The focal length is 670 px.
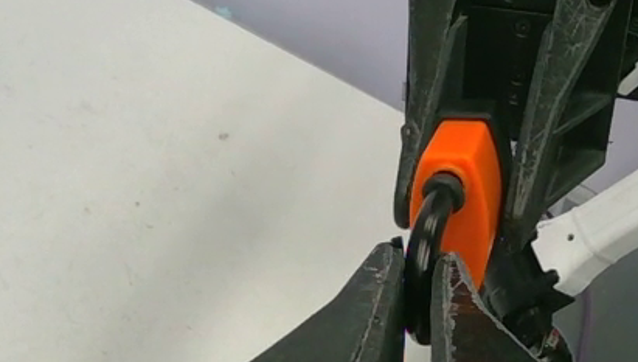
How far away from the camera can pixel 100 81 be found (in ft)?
2.651

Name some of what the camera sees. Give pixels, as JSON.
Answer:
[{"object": "black shackle", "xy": [424, 255]}]

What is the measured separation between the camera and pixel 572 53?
0.190 m

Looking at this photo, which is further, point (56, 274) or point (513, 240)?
point (56, 274)

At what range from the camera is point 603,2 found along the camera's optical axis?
0.192 m

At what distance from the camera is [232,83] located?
2.808 ft

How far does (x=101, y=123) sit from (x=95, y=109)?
20 mm

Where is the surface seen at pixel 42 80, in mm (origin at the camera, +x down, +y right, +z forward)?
(-109, -292, 790)

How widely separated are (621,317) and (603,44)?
2.179ft

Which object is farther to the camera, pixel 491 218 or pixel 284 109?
pixel 284 109

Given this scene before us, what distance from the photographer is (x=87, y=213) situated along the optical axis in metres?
0.700

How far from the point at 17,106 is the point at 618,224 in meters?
0.615

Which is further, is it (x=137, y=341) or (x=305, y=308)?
(x=305, y=308)

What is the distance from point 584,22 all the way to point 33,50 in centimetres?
73.9

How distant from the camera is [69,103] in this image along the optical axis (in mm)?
779

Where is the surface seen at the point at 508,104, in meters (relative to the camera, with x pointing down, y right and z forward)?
(-0.028, 0.068, 0.236)

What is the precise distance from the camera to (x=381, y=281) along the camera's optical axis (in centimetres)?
11.8

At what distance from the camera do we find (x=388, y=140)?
860 millimetres
